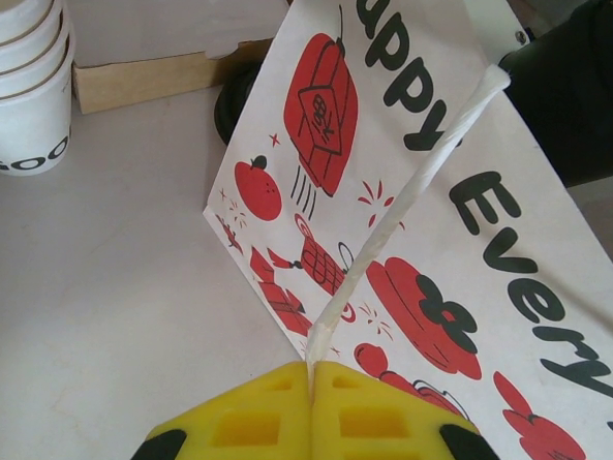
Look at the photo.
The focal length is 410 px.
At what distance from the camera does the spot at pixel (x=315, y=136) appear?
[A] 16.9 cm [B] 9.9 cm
[A] 16.9 cm

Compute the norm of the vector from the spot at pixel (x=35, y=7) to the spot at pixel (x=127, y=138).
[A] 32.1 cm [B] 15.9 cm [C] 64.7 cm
[B] 15.9 cm

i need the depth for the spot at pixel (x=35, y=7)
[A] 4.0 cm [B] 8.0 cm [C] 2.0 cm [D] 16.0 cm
[D] 16.0 cm

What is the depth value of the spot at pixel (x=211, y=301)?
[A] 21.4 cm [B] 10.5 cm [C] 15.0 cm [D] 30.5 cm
[D] 30.5 cm

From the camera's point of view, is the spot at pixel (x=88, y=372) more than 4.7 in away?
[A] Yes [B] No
[A] Yes

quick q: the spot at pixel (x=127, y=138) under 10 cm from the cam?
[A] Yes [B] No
[B] No

